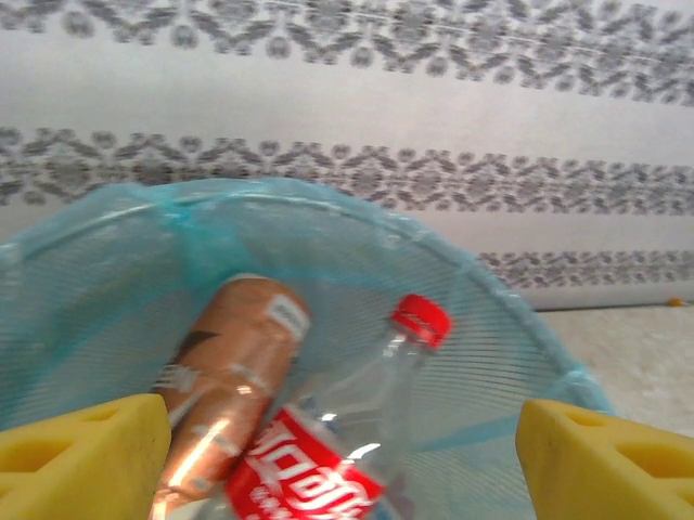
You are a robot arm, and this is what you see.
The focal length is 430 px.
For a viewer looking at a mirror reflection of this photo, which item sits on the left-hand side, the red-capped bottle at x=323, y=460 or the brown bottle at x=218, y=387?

The red-capped bottle.

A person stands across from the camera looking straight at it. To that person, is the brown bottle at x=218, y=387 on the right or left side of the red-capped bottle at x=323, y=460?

Right.

